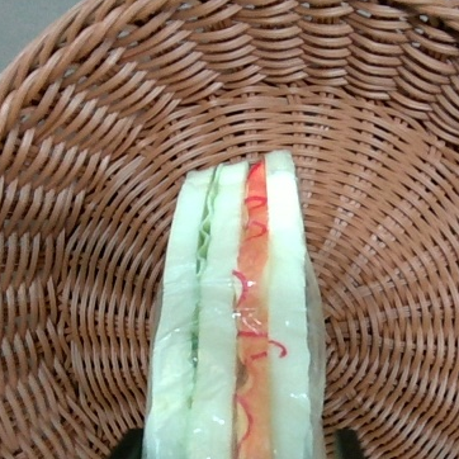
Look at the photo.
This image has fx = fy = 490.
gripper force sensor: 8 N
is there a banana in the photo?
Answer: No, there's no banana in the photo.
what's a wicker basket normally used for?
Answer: holding or carrying things
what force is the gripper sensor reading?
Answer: The gripper force sensor reads 8 N.
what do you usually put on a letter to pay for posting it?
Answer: a postage stamp
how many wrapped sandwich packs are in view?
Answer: There is one wrapped sandwich pack.
